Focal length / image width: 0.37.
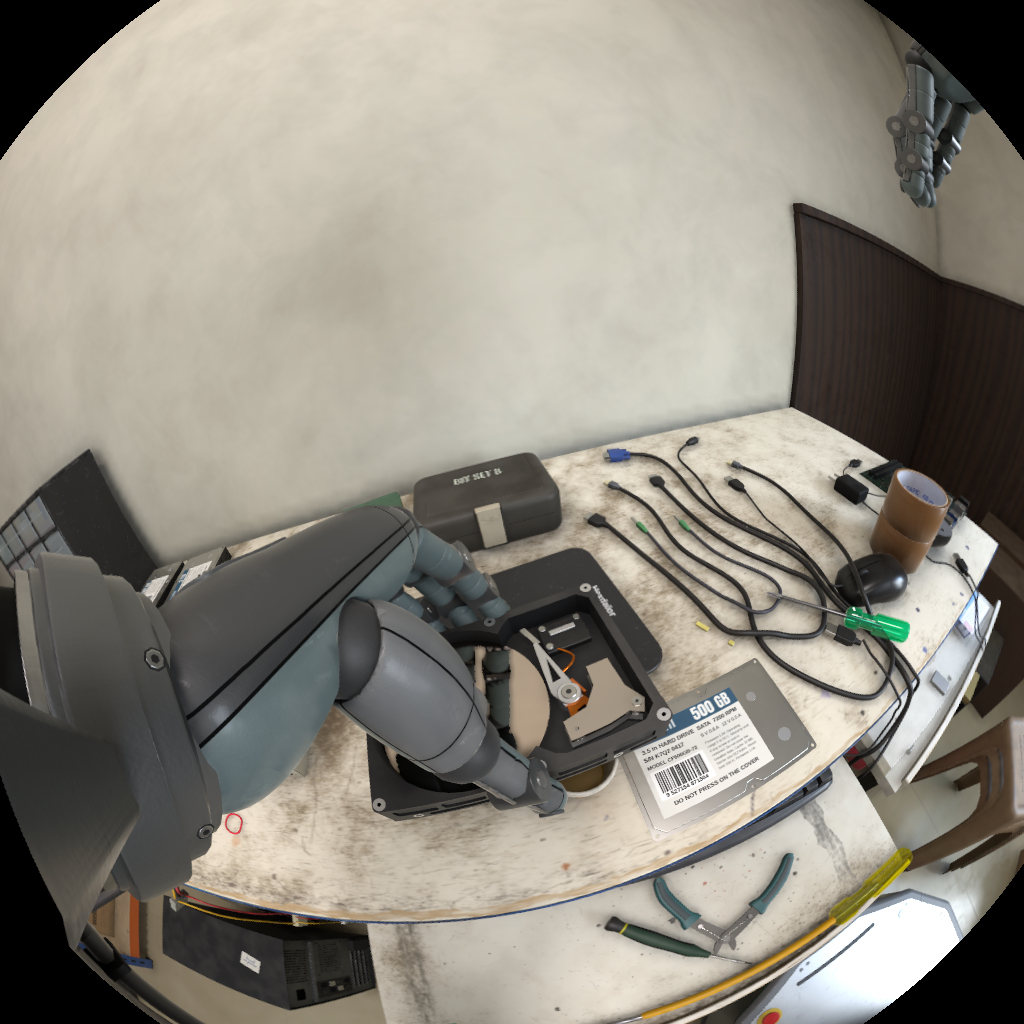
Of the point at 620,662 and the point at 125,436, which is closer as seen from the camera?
the point at 620,662

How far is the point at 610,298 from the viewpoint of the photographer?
51.0 cm

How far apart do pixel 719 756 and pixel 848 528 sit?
0.360 meters

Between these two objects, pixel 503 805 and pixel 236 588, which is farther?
pixel 503 805

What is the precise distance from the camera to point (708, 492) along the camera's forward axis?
460 millimetres

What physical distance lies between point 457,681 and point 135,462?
78.2cm

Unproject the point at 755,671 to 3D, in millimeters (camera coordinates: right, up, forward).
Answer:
(204, -134, 248)

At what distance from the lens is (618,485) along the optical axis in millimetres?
502

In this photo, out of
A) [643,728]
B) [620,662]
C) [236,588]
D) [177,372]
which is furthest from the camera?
[177,372]

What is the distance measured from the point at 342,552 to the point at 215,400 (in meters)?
0.587

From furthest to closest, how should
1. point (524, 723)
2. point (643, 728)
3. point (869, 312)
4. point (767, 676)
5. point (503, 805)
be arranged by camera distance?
point (869, 312) > point (767, 676) > point (524, 723) > point (643, 728) > point (503, 805)

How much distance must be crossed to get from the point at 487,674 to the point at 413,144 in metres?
0.623

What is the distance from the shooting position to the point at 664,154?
0.376 m

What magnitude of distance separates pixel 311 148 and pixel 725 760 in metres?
0.815

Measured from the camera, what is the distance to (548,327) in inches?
20.44

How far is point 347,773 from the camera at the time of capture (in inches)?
9.14

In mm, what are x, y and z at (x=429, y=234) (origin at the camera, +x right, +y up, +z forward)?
(-114, 383, 409)

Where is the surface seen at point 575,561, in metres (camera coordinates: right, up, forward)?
(0.065, -0.051, 0.379)

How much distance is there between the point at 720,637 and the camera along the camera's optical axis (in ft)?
0.942

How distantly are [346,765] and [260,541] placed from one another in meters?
0.466

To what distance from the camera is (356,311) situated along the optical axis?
44.5 centimetres

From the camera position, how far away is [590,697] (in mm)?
165

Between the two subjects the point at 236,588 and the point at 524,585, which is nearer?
the point at 236,588
